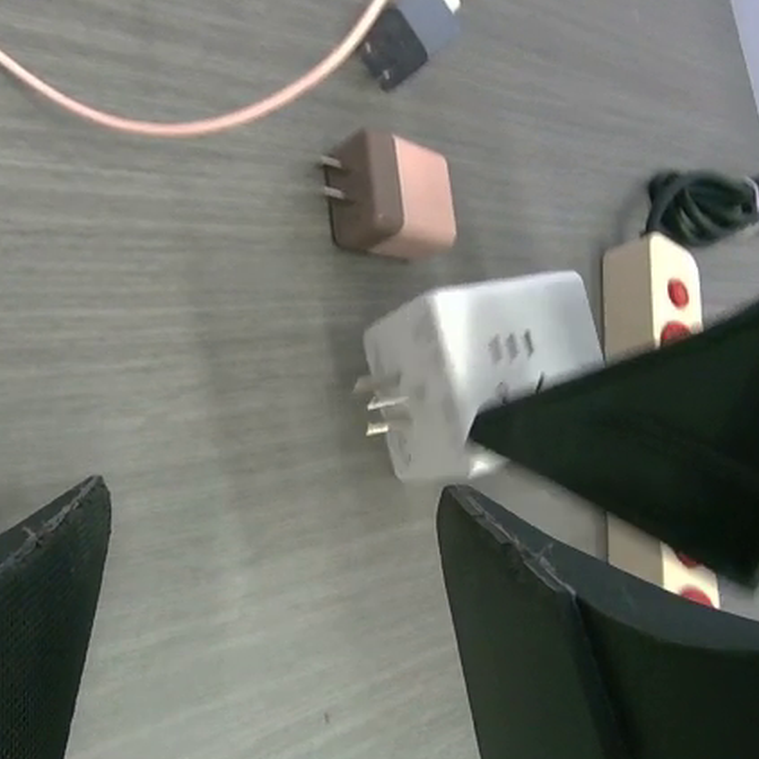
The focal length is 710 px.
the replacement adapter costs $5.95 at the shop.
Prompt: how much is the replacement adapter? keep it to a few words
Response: $5.95

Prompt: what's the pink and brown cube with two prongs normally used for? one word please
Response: charging

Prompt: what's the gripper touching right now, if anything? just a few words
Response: looks like the white plug adapter

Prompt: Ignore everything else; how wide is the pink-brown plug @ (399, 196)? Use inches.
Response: 1.9

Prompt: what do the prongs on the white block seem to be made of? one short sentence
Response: they look like they're made of metal.

